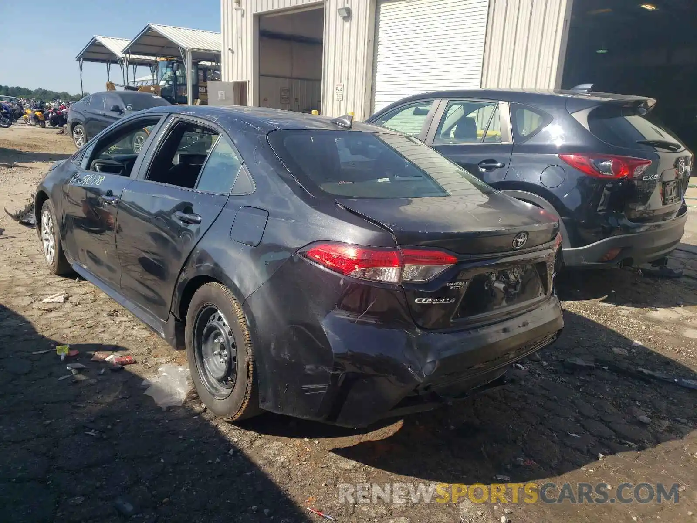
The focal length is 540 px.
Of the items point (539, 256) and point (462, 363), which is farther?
point (539, 256)

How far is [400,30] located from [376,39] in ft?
2.35

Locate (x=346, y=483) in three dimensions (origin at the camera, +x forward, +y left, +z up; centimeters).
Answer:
(257, 1, -106)

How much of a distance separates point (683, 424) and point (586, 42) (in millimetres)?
19930

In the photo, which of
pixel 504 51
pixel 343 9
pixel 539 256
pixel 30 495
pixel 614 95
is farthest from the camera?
pixel 343 9

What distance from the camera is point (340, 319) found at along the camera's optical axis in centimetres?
233

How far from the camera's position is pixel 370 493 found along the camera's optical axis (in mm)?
2514

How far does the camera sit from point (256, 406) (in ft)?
8.97

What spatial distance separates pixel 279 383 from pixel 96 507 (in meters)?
0.92

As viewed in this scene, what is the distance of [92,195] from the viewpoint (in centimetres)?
407

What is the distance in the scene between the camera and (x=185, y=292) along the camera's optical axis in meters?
3.10

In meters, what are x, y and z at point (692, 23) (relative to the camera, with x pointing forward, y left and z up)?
(17.67, -11.25, 7.76)

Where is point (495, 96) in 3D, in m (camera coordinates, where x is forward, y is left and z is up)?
(5.41, -1.47, 1.65)

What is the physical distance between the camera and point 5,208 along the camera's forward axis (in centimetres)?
780

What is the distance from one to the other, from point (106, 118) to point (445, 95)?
451 inches

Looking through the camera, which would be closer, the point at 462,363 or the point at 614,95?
the point at 462,363

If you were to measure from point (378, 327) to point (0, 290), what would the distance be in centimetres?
398

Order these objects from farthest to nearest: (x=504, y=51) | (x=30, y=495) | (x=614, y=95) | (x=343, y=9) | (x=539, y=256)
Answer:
(x=343, y=9) → (x=504, y=51) → (x=614, y=95) → (x=539, y=256) → (x=30, y=495)

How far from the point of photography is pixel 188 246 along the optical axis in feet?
9.90

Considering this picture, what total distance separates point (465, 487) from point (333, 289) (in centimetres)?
117

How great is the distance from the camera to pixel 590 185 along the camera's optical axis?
4539mm

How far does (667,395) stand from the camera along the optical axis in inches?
141

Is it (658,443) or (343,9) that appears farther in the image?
(343,9)
